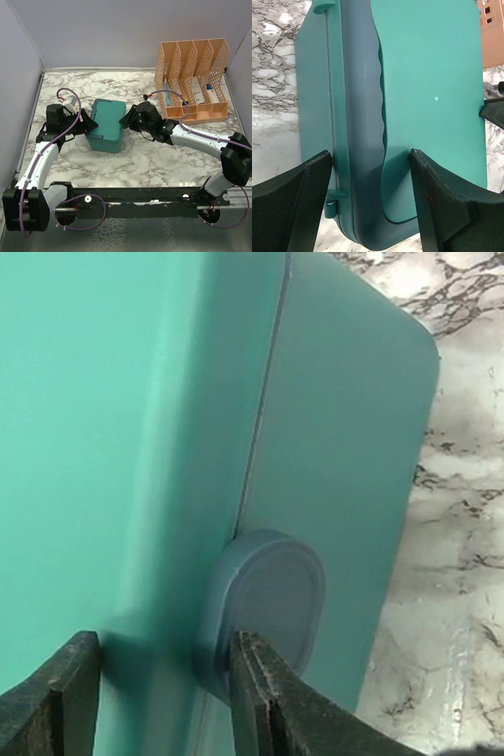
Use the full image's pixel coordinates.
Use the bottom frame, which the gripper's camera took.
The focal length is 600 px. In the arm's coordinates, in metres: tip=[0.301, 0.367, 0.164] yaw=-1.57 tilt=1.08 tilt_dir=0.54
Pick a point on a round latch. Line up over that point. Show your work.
Round latch: pixel (262, 601)
Going straight down, the gripper lands at: (165, 643)
Offset right in the picture ~ 0.013 m
Offset up in the picture ~ 0.010 m
Picture right, in the arm's axes = (cos(yaw), sin(yaw)) = (cos(-1.57), sin(-1.57)) = (0.001, -1.000)
Picture up, in the arm's axes = (-sin(yaw), cos(yaw)) = (1.000, 0.001)
Move = offset right * picture right + offset up * picture up = 0.013 * (0.001, -1.000) + 0.010 * (1.000, 0.001) = (0.010, -0.013) m
Target = tip + move = (0.301, 0.367) + (0.010, -0.013) = (0.311, 0.354) m
Length of the move = sqrt(0.010**2 + (-0.013)**2) = 0.016 m
Lined up before moving (within 0.02 m)? 0.016 < 0.02, so yes
